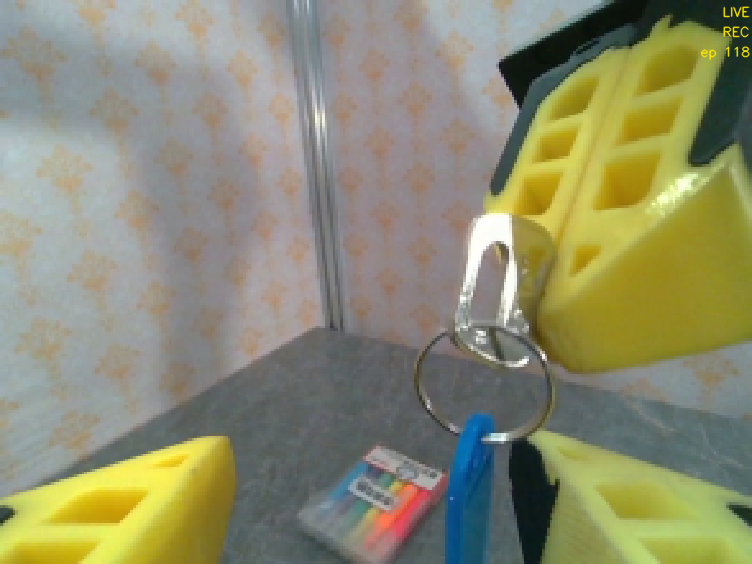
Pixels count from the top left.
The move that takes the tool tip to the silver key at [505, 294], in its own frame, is 2 cm to the right, 4 cm up and 0 cm back.
